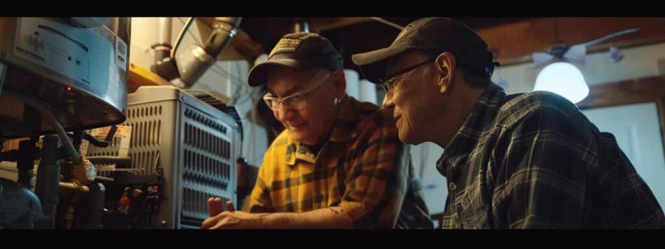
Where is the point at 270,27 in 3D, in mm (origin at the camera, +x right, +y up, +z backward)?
(-325, 509, -3188)

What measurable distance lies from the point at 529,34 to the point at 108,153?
2525 millimetres

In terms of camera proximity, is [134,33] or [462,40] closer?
[462,40]

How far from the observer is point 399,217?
1799 millimetres

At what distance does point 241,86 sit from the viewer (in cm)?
304

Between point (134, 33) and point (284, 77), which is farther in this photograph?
point (134, 33)

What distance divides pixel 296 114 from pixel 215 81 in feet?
3.54

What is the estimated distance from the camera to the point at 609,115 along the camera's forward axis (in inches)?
147

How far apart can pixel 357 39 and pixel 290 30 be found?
1.71 ft

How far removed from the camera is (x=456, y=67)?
125 centimetres

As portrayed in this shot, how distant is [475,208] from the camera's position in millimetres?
1077

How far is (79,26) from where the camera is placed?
107cm

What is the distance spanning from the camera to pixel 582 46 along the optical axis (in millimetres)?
3248

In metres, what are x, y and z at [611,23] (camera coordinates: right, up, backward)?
(1.46, 0.53, -3.19)

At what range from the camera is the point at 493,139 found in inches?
42.2

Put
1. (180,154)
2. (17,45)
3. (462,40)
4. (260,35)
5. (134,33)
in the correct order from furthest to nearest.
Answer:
(260,35), (134,33), (180,154), (462,40), (17,45)

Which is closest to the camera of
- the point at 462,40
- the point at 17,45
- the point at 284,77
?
the point at 17,45

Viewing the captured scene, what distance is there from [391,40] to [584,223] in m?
2.62

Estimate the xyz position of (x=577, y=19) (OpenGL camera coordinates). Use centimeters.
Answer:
(126, 55, -314)

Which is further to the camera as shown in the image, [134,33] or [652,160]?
[652,160]

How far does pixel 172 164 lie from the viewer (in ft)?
4.90

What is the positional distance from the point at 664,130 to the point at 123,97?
3.29m

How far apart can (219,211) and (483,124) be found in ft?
2.37
